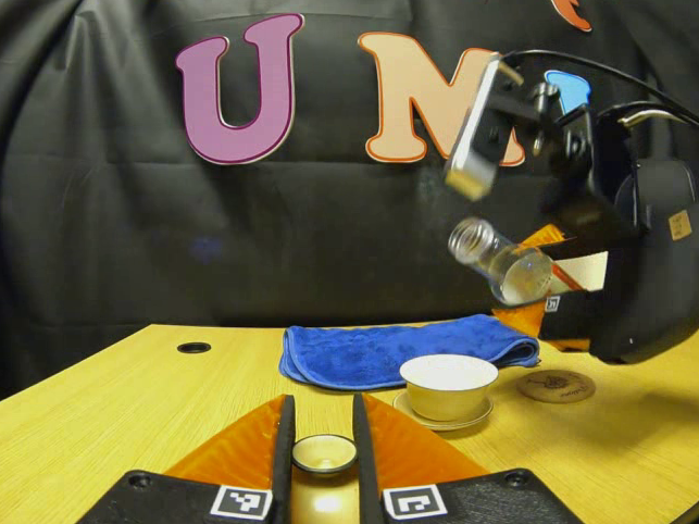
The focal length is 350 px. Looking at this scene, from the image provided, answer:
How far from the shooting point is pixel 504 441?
22.9 centimetres

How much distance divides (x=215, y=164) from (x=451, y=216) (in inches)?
17.48

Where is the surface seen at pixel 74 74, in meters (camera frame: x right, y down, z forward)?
(-0.583, -0.455, 0.461)

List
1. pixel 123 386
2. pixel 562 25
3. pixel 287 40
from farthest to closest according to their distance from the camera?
pixel 562 25
pixel 287 40
pixel 123 386

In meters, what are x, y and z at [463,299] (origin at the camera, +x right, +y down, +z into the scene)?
(0.224, 0.084, 0.652)

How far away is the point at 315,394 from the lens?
34.4 cm

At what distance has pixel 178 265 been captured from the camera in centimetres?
57.9

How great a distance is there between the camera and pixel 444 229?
62.4 cm

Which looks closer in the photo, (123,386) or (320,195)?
(123,386)

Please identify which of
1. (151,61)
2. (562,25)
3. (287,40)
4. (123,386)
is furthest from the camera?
(562,25)

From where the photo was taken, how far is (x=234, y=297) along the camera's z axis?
1.985 feet

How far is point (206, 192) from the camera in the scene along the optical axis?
0.570 metres

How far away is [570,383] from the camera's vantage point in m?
0.312

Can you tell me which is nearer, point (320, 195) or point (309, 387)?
point (309, 387)

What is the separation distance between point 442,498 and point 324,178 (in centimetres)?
57.4

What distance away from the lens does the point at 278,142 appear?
51.6cm

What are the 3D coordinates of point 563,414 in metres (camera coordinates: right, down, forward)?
(0.205, 0.164, 0.253)

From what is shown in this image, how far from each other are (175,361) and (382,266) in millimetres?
389

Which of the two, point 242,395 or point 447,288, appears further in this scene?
point 447,288

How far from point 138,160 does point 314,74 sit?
1.250 feet

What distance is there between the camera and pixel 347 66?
0.563 m

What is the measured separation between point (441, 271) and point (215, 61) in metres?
0.626

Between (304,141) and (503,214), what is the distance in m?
0.410
